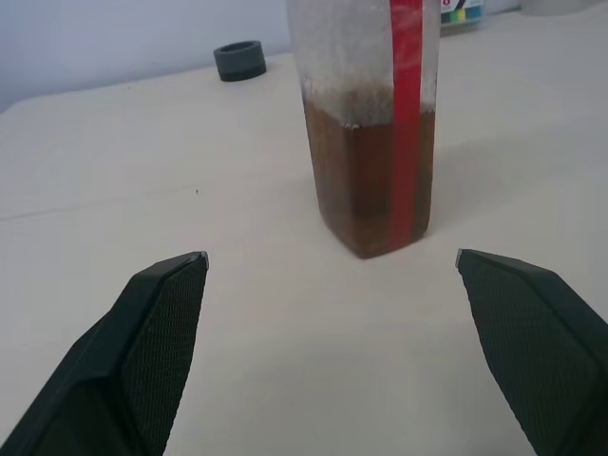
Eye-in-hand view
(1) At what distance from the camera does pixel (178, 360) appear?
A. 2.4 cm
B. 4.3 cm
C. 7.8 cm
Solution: C. 7.8 cm
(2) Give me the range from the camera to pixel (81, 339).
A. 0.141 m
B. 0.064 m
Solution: B. 0.064 m
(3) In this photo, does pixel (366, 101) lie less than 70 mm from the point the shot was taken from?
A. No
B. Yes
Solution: A. No
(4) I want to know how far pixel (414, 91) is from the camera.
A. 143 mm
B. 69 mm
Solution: A. 143 mm
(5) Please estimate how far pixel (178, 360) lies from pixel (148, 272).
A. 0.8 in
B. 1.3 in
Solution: A. 0.8 in
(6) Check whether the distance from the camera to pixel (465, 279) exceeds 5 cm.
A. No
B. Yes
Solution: B. Yes
